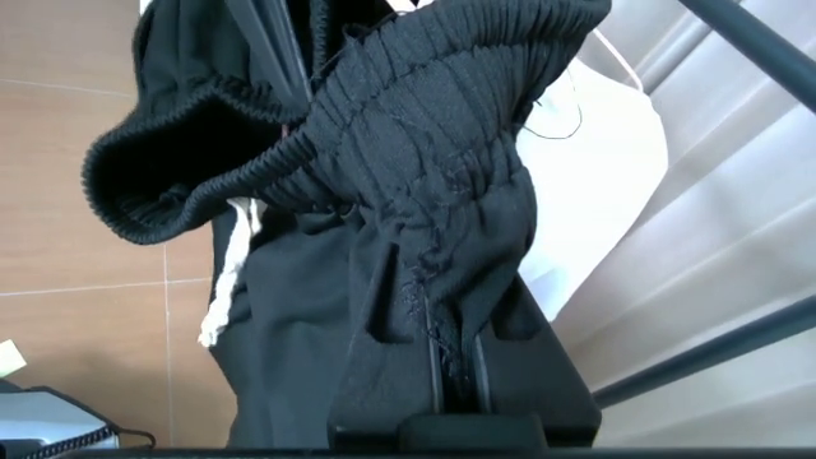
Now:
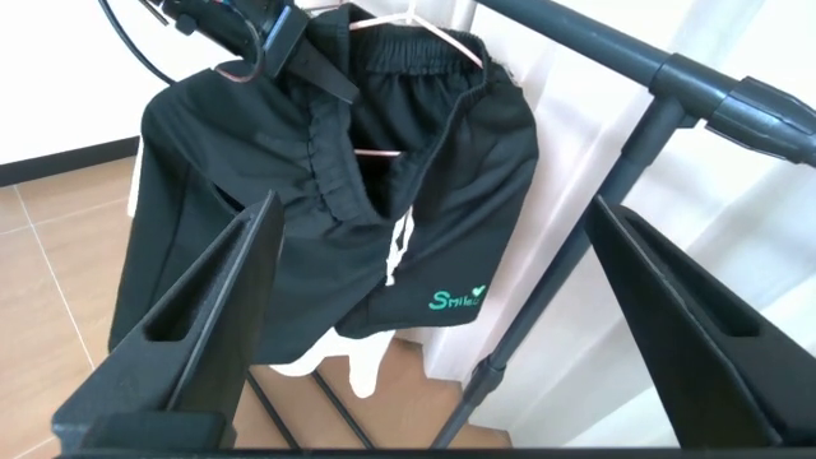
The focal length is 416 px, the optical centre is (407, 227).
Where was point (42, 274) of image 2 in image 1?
hidden
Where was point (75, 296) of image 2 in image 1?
hidden
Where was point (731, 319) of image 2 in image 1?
on the gripper
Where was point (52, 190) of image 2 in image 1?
hidden
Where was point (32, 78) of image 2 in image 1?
out of view
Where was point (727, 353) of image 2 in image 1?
on the gripper
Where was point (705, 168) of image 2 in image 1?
out of view
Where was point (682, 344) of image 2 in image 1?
on the gripper
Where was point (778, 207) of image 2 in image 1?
out of view
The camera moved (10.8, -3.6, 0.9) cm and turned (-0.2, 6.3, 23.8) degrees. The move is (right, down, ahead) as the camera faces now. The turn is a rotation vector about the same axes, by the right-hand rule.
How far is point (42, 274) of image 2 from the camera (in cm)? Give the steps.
Match in image 1: hidden, so can't triangulate
Estimated depth: about 131.9 cm
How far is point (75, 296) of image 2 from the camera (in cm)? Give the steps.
Match in image 1: hidden, so can't triangulate
Estimated depth: about 129.4 cm
